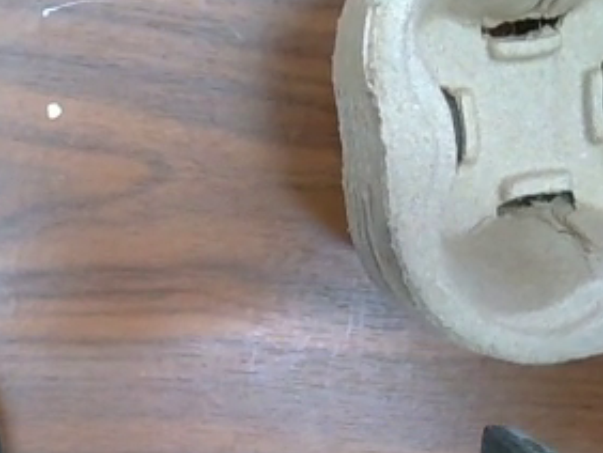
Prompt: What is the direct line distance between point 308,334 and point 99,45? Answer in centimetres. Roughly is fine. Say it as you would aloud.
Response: Ten centimetres

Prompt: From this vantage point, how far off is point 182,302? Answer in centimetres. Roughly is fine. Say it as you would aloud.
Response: Twenty-five centimetres

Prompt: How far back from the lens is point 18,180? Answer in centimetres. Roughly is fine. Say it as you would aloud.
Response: Twenty-three centimetres

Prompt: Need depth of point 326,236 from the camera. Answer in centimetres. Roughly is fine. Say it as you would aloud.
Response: Twenty-five centimetres

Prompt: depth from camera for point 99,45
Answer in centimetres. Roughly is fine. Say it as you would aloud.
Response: Twenty-three centimetres

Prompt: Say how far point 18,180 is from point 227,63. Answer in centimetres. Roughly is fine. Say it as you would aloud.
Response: Seven centimetres

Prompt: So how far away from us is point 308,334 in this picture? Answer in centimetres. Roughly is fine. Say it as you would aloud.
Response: Twenty-five centimetres

